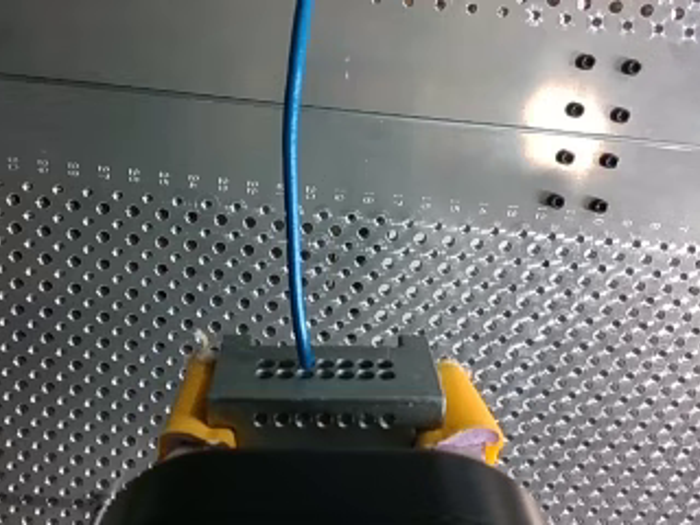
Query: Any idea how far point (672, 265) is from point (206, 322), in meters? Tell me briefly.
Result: From point (672, 265) to point (206, 322) it is 0.334 meters.
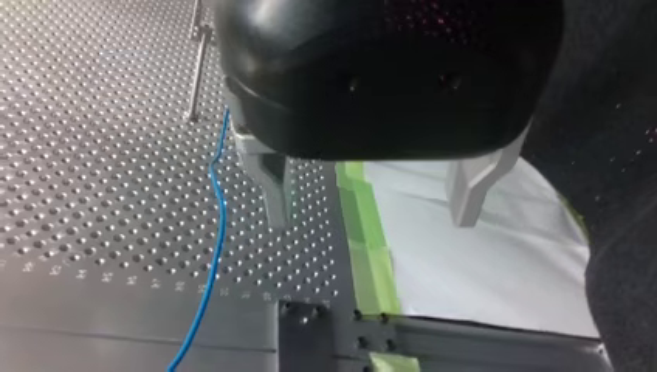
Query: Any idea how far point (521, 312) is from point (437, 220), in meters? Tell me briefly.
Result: From point (521, 312) to point (437, 220) it is 0.152 meters.
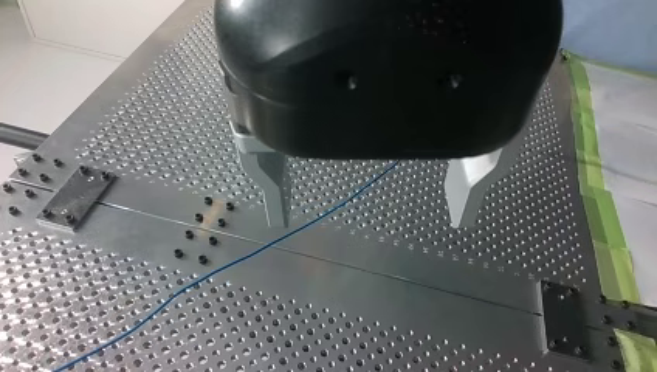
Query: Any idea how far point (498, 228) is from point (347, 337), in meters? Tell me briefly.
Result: From point (498, 228) to point (347, 337) it is 0.281 meters.
